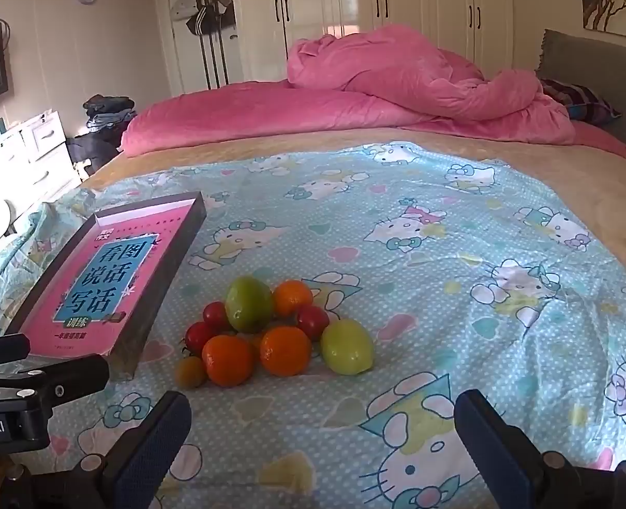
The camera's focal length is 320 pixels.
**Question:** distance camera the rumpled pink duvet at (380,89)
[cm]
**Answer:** The rumpled pink duvet at (380,89) sits about 75 cm away.

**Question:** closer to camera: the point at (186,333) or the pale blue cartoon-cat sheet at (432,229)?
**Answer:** The point at (186,333) is closest.

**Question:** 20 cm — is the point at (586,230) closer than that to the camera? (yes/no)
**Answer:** No.

